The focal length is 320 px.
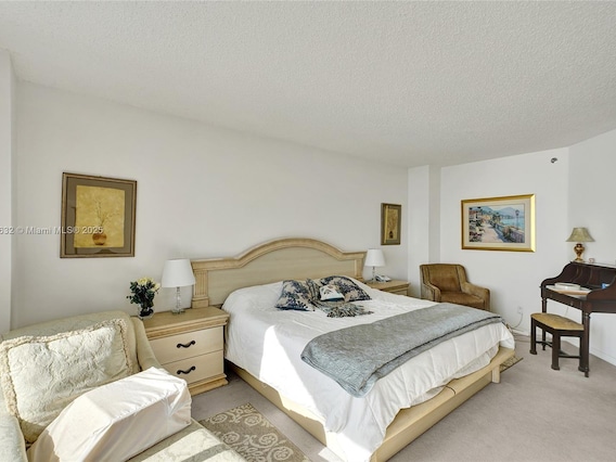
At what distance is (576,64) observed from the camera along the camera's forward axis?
2.03 metres

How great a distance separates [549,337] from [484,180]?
2302 millimetres

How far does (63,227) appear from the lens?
2480mm

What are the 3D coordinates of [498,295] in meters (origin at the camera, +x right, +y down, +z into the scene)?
(2.81, 0.95, 4.65)

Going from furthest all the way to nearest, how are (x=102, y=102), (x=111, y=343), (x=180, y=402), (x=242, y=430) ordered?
(x=102, y=102), (x=242, y=430), (x=111, y=343), (x=180, y=402)

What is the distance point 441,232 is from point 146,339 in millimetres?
4618

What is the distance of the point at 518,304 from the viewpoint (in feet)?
14.5

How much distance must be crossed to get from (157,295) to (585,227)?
4.74 m

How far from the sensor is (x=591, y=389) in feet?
9.18

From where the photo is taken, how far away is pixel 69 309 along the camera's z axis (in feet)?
8.28

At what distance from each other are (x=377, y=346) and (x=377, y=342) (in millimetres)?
80

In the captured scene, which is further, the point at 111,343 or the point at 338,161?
the point at 338,161

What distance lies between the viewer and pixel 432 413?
2.25 meters

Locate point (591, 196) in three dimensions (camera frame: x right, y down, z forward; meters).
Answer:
(3.26, -0.39, 3.61)

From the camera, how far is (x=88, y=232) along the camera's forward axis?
258cm

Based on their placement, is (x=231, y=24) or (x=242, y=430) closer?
(x=231, y=24)

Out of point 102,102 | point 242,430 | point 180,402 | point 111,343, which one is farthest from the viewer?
point 102,102

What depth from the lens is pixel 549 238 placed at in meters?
4.17

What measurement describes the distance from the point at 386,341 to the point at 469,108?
2113 millimetres

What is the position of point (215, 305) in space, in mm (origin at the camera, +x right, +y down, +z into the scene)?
(-931, 748, 3200)

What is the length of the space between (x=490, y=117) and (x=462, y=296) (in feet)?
8.15

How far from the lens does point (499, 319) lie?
284 centimetres

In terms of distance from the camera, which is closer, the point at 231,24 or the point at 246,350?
the point at 231,24
